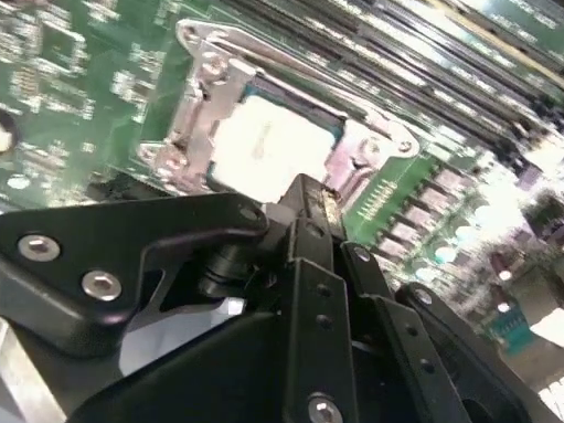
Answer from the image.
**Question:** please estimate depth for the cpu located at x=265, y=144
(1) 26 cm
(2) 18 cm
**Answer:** (2) 18 cm

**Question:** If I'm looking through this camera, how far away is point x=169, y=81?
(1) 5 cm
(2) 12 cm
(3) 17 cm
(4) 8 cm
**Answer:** (3) 17 cm

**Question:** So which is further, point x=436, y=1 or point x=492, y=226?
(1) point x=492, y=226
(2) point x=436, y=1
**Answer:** (1) point x=492, y=226

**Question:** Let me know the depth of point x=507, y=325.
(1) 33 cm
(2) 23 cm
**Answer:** (2) 23 cm

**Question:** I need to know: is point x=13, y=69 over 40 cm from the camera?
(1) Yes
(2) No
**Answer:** (2) No

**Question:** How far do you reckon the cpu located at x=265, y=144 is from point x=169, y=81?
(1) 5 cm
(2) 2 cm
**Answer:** (1) 5 cm

